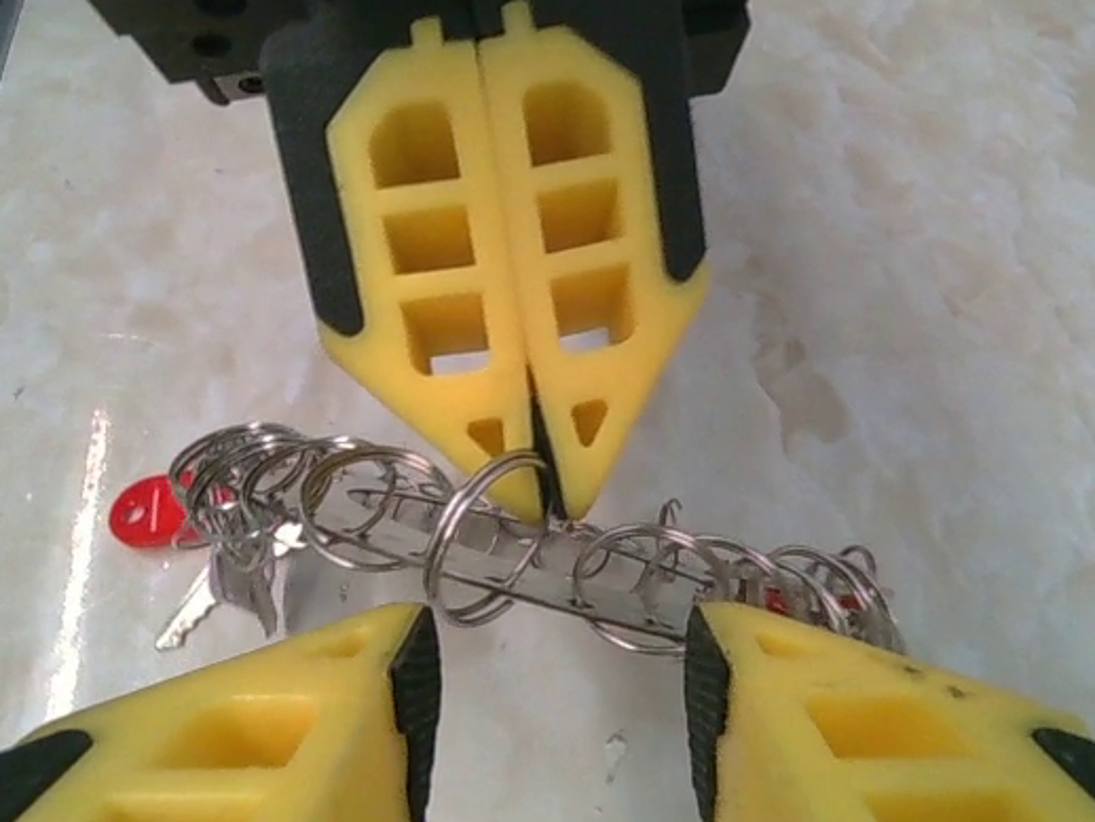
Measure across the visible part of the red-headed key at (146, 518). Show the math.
Actual span ~ 2.1 cm
Edges: (129, 487), (164, 550)
Span in pixels = sqrt((164 - 129)**2 + (550 - 487)**2) = 72 px
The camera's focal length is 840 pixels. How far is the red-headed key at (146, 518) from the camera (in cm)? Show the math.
Depth = focal length * actual span / span in pixels = 840 * 2.1 / 72 = 24.5 cm
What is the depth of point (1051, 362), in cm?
30.2
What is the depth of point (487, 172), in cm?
10.4
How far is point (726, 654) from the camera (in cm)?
7.7
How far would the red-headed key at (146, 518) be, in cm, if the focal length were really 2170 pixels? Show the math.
Depth = focal length * actual span / span in pixels = 2170 * 2.1 / 72 = 63.3 cm
